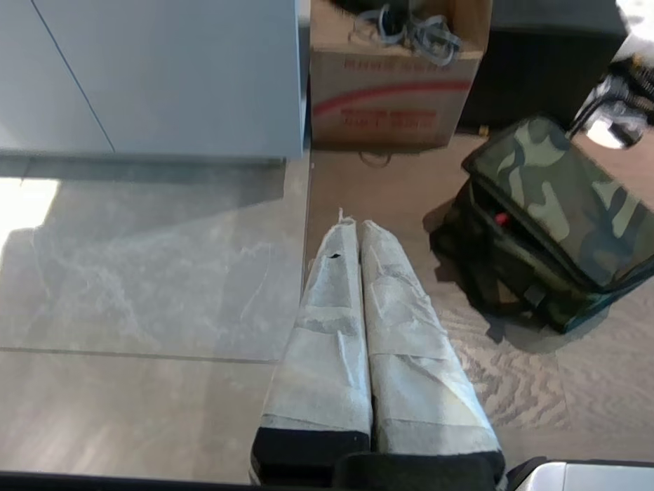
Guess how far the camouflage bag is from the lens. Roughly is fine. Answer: 0.67 m.
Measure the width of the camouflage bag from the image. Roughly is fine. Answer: 0.28 m.
